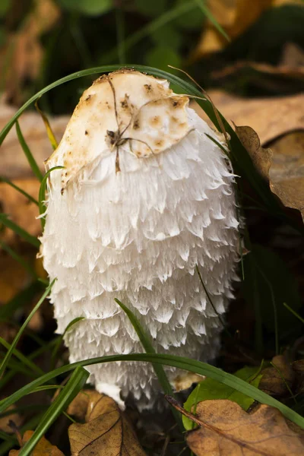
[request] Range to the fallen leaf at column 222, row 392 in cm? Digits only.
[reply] 23.9
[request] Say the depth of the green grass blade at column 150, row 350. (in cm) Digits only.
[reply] 23.7
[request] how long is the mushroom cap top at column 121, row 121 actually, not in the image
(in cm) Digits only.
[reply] 4.5
